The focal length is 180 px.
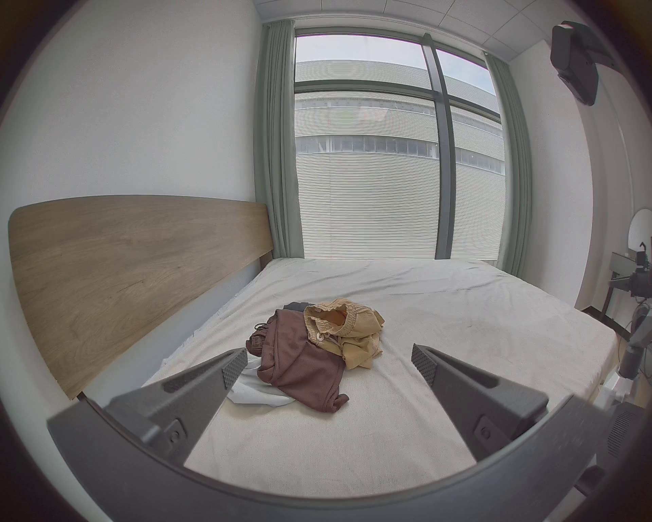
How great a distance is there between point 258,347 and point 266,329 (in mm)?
73

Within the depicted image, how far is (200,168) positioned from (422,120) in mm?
1899

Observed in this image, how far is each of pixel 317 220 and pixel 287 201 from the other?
33.1 cm

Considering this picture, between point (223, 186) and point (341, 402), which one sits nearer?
point (341, 402)

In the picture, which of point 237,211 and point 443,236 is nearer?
point 237,211

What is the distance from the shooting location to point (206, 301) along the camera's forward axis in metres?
0.65

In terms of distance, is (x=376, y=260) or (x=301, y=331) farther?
(x=376, y=260)

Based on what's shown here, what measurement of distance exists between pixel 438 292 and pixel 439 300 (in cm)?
10.0

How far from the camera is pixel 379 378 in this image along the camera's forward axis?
0.39m

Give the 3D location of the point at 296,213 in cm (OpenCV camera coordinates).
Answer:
(-24.2, -38.9, 140.9)

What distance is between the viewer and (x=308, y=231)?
158.7 cm

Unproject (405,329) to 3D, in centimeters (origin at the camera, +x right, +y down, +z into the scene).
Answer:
(28.4, 24.2, 56.9)

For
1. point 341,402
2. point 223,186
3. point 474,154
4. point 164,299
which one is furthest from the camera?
point 474,154

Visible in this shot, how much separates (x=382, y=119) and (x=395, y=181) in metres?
0.61

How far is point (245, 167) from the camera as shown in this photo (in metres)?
1.15

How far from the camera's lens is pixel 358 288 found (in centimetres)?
91.6

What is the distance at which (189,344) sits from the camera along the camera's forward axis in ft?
1.45

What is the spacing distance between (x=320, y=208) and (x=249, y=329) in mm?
1227

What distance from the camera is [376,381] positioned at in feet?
1.25

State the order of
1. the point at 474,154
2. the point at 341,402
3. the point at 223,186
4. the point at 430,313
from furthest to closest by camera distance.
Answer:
the point at 474,154
the point at 223,186
the point at 430,313
the point at 341,402

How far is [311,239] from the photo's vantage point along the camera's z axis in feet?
5.26

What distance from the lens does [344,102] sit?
1284 mm

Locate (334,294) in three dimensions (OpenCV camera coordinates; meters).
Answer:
(0.043, 0.160, 0.837)
